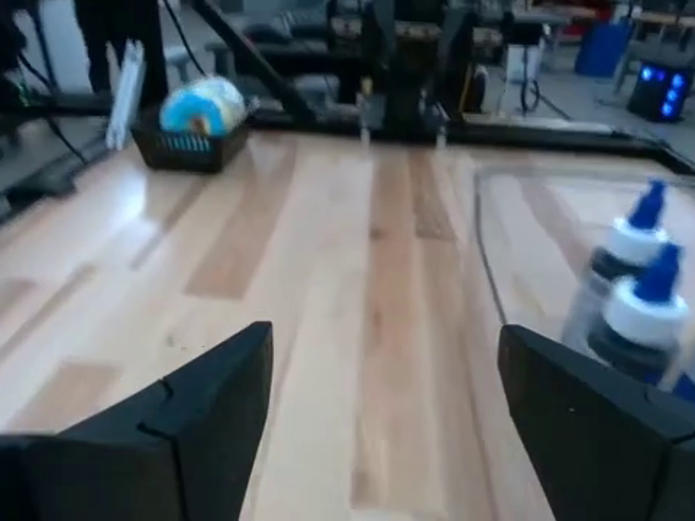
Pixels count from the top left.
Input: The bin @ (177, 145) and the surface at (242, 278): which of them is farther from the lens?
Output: That's the bin @ (177, 145).
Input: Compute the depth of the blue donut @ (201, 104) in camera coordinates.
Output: Its depth is about 54.1 centimetres.
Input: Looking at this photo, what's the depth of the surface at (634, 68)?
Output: Around 461.1 centimetres.
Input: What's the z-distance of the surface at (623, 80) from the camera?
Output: It's 483.0 centimetres away.
